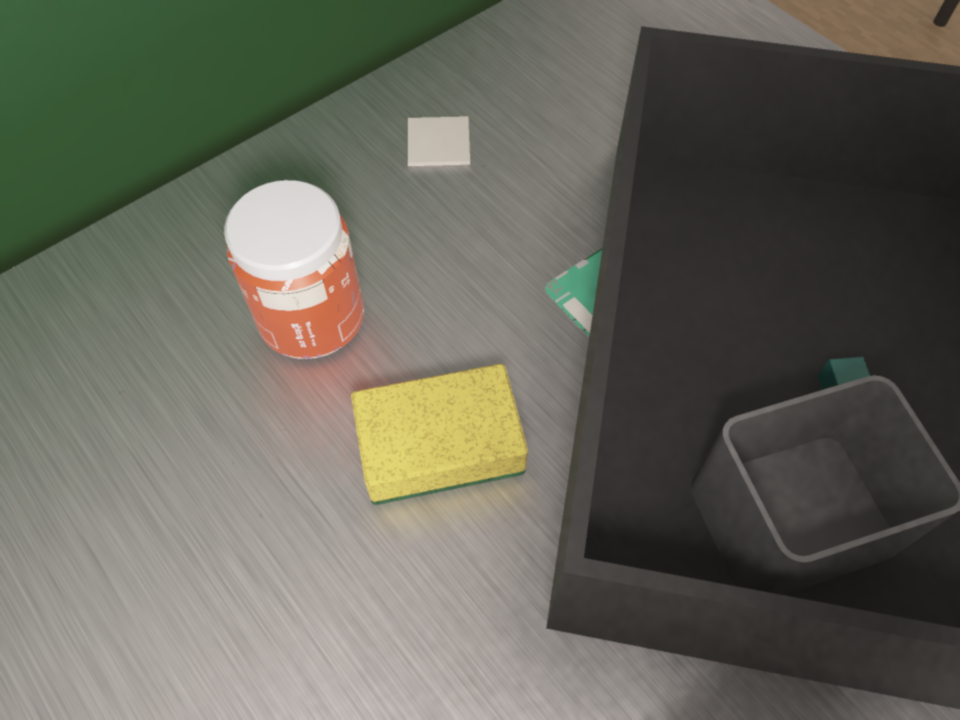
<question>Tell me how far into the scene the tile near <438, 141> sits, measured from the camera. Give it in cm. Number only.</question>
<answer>69.8</answer>
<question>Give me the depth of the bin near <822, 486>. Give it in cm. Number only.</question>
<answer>54.2</answer>
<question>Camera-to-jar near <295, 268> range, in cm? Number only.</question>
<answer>50.6</answer>
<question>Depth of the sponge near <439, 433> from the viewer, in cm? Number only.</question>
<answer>52.7</answer>
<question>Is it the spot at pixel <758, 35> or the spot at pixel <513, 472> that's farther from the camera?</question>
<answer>spot at pixel <758, 35></answer>
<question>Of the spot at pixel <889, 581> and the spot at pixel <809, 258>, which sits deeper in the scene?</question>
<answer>spot at pixel <809, 258></answer>
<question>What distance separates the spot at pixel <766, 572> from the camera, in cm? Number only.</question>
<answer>46.6</answer>
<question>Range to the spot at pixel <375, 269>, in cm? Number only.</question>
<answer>63.6</answer>
